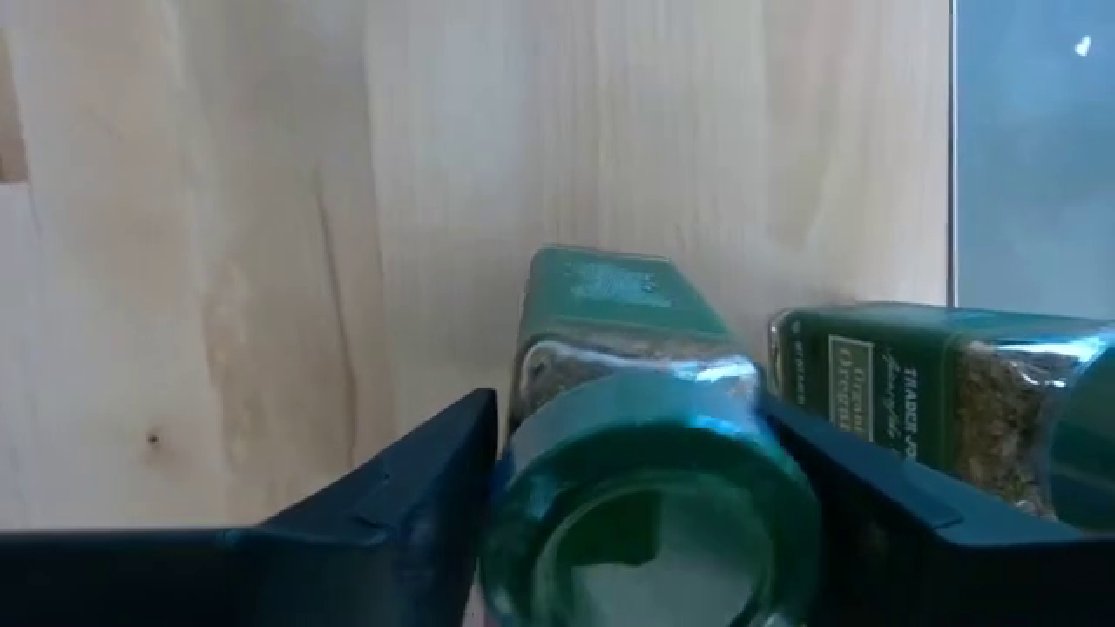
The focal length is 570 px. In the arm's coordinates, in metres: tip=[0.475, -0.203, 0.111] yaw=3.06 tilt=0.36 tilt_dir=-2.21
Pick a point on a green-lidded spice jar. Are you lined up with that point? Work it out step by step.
Green-lidded spice jar: pixel (655, 525)
Where the gripper would land: (622, 412)
Gap right in the image ≈ -0.006 m (measured parallel to the ground, though from here the point appears right of the landing spot)
Gap up in the image ≈ -0.007 m
Image right, in the arm's axes = (cos(yaw), sin(yaw)) = (cos(3.06), sin(3.06)) = (-0.997, 0.082)
Image up, in the arm's axes = (-sin(yaw), cos(yaw)) = (-0.082, -0.997)
Move = gap right × image right + gap up × image up = -0.006 × (-0.997, 0.082) + (-0.007) × (-0.082, -0.997) = (0.007, 0.006) m
New position = tip + move = (0.475, -0.203) + (0.007, 0.006) = (0.482, -0.197) m
Distance to move = √(0.007² + 0.006²) = 0.009 m
Lined up (within 0.02 m)? 0.009 < 0.02, so yes
